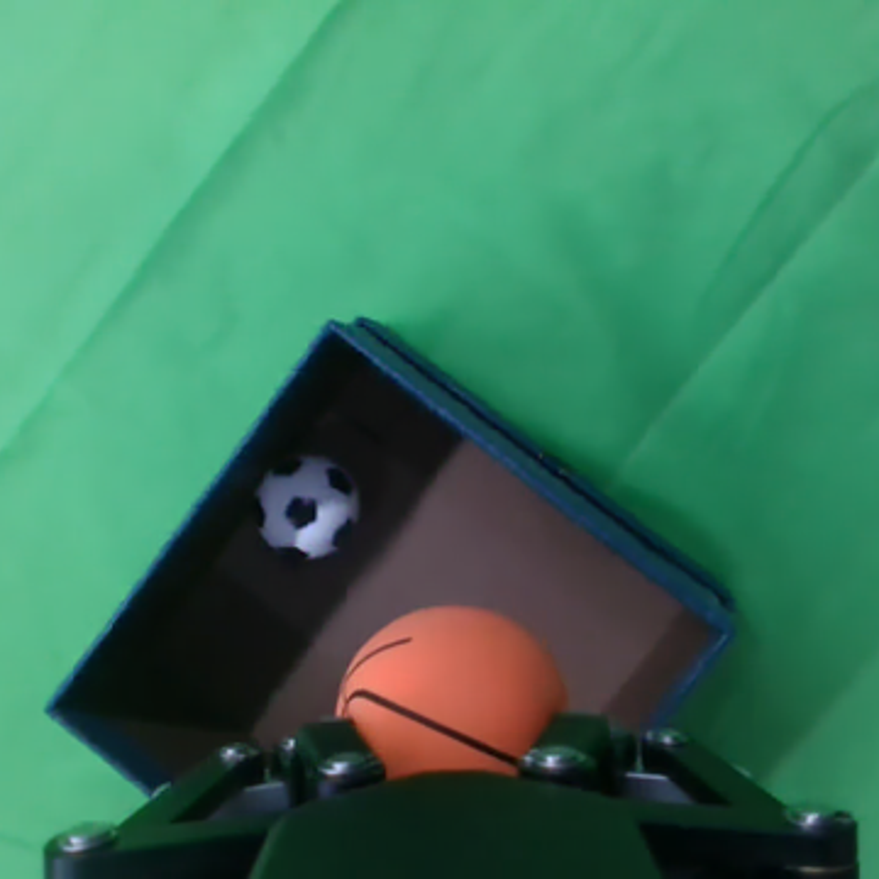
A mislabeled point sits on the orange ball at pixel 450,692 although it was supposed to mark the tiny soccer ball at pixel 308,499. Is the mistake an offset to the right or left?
right
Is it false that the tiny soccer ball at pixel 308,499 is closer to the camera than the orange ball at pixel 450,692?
yes
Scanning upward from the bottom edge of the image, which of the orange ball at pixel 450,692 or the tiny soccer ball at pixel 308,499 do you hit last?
the tiny soccer ball
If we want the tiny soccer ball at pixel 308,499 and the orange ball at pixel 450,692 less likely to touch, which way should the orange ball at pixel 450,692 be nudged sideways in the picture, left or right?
right
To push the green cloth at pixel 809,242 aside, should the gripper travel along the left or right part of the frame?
right
